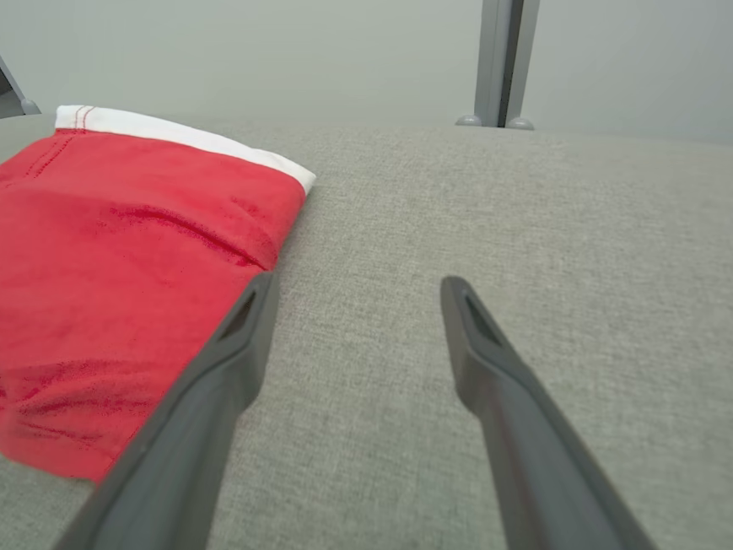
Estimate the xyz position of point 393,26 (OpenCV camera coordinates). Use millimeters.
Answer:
(36, -333, 539)

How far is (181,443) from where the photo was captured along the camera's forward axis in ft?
0.214

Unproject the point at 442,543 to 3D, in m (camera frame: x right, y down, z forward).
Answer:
(0.021, 0.075, 0.115)

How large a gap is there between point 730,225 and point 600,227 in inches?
2.56

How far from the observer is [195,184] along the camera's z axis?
0.186 metres

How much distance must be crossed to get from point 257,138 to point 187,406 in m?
0.292

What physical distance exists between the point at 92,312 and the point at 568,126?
1.959 feet

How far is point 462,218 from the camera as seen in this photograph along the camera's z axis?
21.6cm

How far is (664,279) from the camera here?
17.5 centimetres

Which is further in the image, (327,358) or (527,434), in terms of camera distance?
(327,358)

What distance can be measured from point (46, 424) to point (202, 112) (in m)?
0.746

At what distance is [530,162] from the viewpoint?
262mm

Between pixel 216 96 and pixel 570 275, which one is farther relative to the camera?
pixel 216 96

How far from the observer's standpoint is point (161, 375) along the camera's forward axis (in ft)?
0.416

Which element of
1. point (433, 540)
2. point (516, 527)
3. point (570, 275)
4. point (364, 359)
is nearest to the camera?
point (516, 527)

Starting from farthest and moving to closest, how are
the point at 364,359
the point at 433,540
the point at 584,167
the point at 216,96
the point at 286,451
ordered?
the point at 216,96 > the point at 584,167 > the point at 364,359 > the point at 286,451 > the point at 433,540

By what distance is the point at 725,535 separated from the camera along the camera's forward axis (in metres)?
0.109

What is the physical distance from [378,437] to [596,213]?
16.2 cm

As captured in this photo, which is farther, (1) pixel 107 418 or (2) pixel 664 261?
(2) pixel 664 261

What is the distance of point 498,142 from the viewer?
289 mm

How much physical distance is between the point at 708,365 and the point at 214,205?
0.658 feet

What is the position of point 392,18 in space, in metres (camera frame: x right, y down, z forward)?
(0.035, -0.340, 0.533)

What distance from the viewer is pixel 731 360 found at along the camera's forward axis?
14.5 cm
